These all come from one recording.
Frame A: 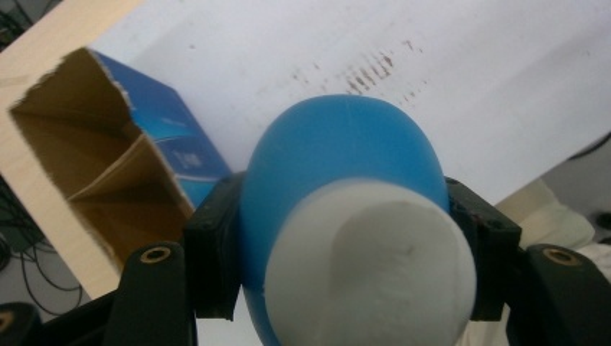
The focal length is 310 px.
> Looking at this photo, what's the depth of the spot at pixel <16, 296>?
Roughly 129.1 centimeters.
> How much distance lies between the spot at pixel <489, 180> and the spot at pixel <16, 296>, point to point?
Roughly 176.0 centimeters.
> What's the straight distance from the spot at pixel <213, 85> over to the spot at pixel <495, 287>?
Roughly 42.1 centimeters.
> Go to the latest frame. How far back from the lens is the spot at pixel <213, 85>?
Roughly 42.9 centimeters.
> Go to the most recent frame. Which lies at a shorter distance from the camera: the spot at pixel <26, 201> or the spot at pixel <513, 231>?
The spot at pixel <513, 231>.
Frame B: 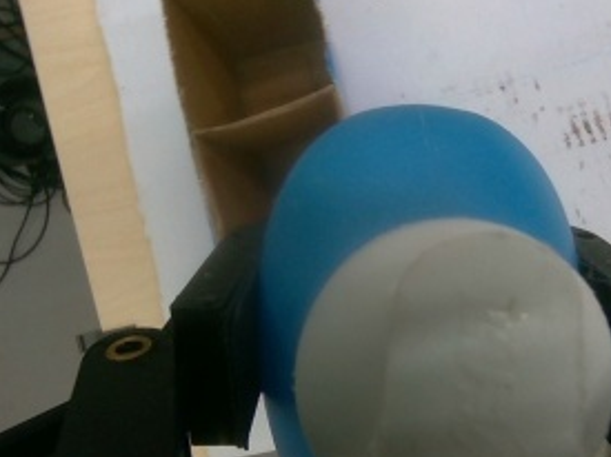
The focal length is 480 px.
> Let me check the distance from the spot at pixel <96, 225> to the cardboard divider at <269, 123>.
Roughly 29.4 centimeters.
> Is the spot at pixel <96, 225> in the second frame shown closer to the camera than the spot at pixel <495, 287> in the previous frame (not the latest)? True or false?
False.
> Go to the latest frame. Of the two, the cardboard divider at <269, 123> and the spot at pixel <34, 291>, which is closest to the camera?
The cardboard divider at <269, 123>.
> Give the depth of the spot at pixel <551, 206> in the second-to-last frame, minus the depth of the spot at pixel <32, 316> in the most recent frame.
-86.8 centimeters.
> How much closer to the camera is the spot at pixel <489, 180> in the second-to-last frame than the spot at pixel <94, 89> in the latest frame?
11.8 centimeters.
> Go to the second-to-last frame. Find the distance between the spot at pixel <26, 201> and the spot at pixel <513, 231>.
Roughly 63.8 centimeters.
